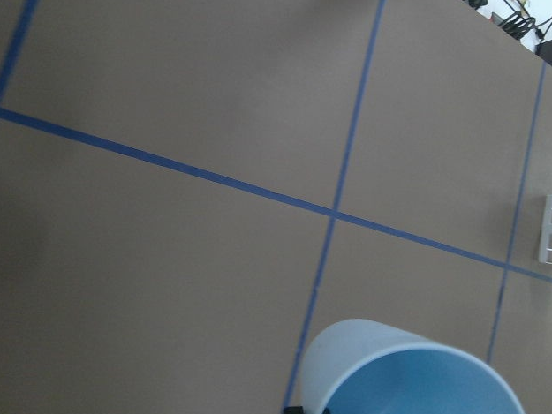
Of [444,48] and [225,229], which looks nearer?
[225,229]

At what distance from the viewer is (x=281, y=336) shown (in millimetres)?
518

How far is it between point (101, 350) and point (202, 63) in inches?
12.96

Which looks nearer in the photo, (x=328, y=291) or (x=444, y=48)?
(x=328, y=291)

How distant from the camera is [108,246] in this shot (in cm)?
42.4

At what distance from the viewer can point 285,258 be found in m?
0.521

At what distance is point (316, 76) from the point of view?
0.542 metres

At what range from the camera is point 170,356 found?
17.83 inches

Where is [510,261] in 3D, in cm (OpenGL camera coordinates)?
(42.1, -9.9, -73.6)

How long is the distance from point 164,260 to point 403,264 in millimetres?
354

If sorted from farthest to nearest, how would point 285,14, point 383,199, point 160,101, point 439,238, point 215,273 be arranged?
point 439,238
point 383,199
point 285,14
point 215,273
point 160,101

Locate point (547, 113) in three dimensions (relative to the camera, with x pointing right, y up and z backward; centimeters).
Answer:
(52.2, 18.1, -78.7)

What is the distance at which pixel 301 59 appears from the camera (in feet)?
1.741

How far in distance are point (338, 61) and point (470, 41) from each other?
0.913 feet

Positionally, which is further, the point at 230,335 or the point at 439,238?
the point at 439,238

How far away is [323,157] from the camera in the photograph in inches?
21.55

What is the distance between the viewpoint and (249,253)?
1.633ft

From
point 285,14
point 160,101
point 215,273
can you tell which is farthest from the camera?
point 285,14

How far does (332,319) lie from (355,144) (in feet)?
0.794

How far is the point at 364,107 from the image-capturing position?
0.579 m

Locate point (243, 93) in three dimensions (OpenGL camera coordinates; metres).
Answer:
(-0.039, 0.137, -0.494)

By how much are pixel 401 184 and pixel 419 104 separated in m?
0.128

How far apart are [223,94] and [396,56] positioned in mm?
284
